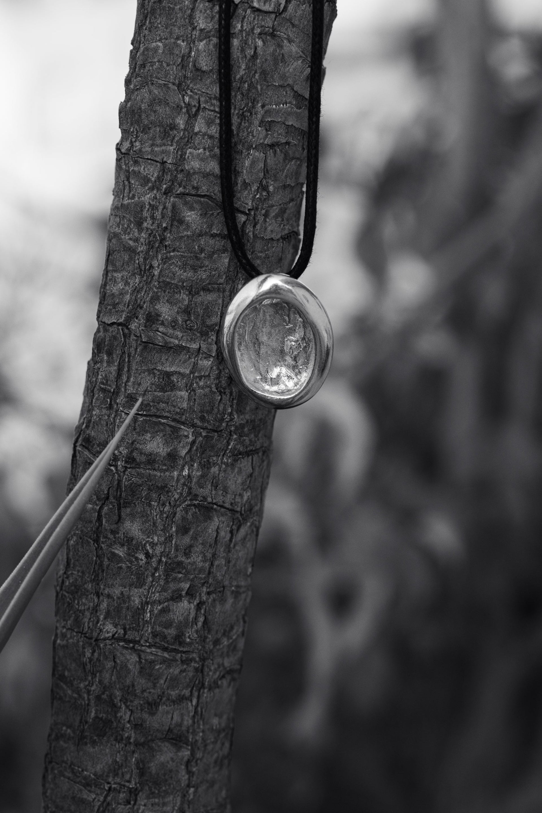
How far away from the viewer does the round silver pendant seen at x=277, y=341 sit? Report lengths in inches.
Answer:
Roughly 10.4in
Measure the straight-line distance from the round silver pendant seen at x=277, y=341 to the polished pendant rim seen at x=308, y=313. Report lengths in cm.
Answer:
Roughly 1.0cm
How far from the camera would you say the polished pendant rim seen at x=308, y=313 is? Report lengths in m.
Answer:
Roughly 0.259m
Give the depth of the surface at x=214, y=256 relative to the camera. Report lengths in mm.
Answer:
Roughly 262mm
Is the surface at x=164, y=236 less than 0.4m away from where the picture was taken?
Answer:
Yes
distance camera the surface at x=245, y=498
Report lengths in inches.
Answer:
Roughly 10.9in
